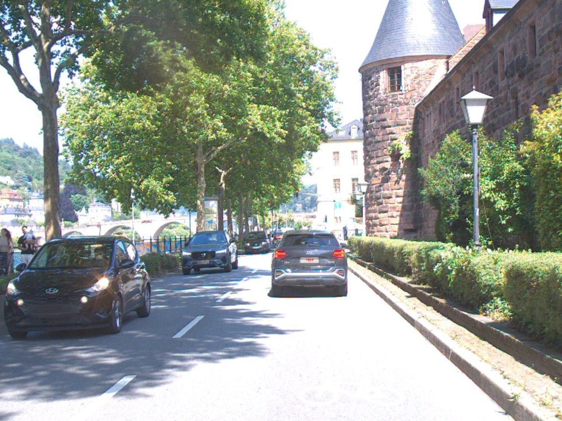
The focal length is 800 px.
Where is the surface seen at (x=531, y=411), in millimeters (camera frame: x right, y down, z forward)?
(1983, 1521, 6214)

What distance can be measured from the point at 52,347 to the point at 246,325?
3.18 m

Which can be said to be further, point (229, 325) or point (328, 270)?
point (328, 270)

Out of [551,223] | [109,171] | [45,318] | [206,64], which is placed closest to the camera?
[45,318]

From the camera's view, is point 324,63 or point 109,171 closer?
point 109,171

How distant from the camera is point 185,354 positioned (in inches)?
395

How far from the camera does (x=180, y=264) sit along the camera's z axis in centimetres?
3777

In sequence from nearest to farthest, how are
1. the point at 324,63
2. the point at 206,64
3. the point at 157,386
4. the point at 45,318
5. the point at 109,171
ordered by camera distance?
the point at 157,386 → the point at 45,318 → the point at 206,64 → the point at 109,171 → the point at 324,63

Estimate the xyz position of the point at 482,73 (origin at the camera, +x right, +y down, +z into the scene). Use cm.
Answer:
(866, -561, 3406)

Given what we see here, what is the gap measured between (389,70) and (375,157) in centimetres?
684

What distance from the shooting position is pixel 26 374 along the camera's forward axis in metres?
9.08

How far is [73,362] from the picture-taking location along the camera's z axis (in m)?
9.87

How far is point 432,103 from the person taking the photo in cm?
4613

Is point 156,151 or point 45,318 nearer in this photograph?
point 45,318

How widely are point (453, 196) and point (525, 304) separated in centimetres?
2462

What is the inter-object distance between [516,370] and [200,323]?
6.88m

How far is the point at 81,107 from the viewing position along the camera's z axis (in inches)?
2033

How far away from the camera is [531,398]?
21.1ft

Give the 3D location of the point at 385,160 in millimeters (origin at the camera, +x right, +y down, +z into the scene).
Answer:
(6786, -3102, 51450)

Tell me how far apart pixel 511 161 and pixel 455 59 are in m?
16.6

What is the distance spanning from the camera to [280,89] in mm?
51171

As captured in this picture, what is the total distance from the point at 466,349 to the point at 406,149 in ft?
139

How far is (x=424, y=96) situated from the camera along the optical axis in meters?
50.4
